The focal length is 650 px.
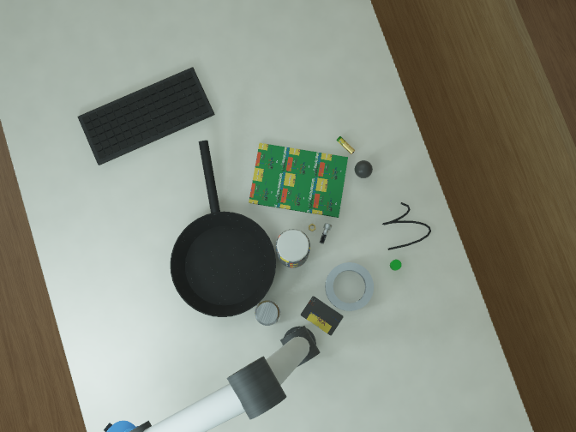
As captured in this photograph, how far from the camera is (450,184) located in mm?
2075

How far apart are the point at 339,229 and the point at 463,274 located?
1.007 ft

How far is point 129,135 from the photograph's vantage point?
1.556m

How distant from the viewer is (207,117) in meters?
1.573

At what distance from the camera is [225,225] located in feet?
5.029

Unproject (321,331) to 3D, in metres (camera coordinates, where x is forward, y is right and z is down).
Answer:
(1.497, 0.078, 0.265)

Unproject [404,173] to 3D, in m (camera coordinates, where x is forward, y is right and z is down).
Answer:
(1.554, 0.278, -0.102)

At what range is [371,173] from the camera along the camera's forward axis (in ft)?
5.019

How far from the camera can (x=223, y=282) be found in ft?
4.961

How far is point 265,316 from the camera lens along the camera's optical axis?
1.370m

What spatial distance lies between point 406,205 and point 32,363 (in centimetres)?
158.9

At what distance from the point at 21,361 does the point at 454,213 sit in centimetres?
163.3

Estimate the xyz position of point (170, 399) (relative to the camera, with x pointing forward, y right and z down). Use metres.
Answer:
(1.475, -0.266, 0.415)

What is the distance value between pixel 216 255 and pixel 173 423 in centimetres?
60.7

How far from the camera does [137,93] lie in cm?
157.5

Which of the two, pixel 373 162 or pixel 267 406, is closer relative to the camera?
pixel 267 406

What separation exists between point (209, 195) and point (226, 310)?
0.265 meters

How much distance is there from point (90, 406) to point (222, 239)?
1.564 ft

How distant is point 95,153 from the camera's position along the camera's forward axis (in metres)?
1.552
